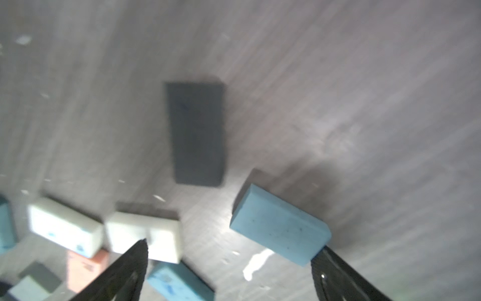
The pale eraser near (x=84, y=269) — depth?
Depth: 12.4 centimeters.

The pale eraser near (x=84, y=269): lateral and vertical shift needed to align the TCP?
11.0 centimeters left and 4.0 centimeters down in the end effector's frame.

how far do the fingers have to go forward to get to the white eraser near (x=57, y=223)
Close to 1.7 centimeters.

